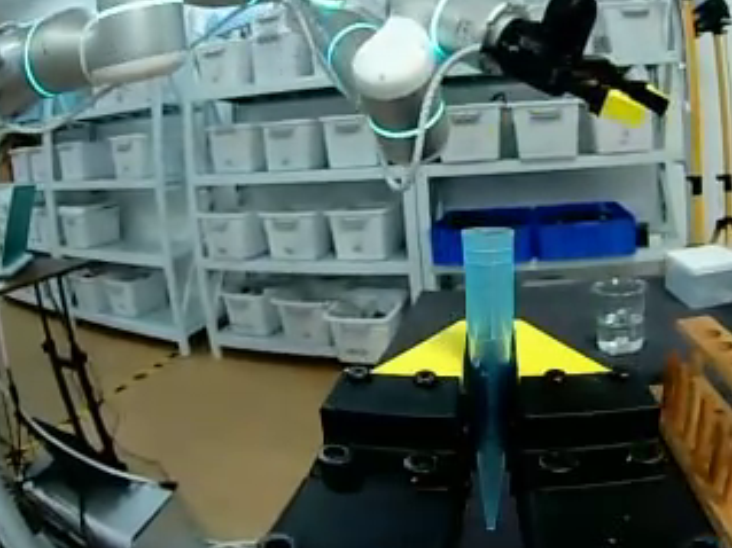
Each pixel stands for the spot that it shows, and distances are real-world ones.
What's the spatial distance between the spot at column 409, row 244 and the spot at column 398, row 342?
1408 millimeters
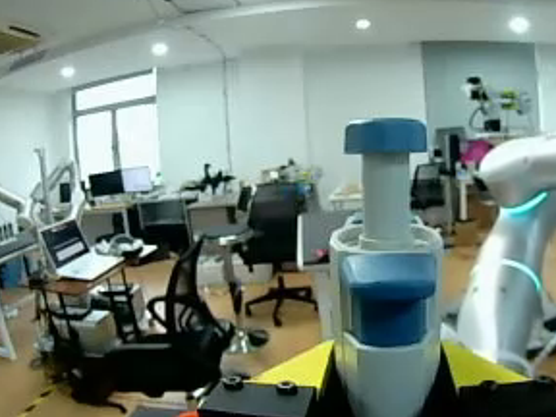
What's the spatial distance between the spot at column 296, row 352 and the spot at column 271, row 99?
3577 millimeters
